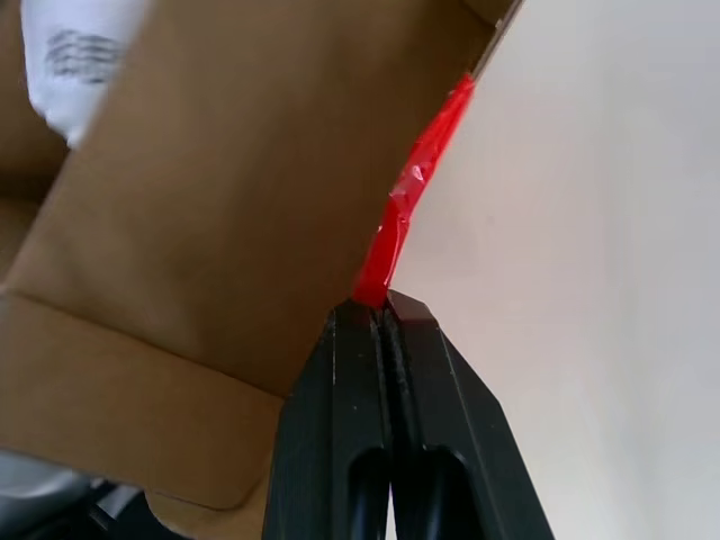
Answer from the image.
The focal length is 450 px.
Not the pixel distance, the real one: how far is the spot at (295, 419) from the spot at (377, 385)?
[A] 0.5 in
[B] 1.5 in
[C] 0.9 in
[A] 0.5 in
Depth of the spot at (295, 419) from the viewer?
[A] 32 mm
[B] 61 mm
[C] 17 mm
[B] 61 mm
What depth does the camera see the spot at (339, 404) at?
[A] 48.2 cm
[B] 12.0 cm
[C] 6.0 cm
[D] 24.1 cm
[C] 6.0 cm
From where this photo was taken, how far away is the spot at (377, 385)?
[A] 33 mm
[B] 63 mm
[B] 63 mm
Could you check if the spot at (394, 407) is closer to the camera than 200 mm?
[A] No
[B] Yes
[B] Yes
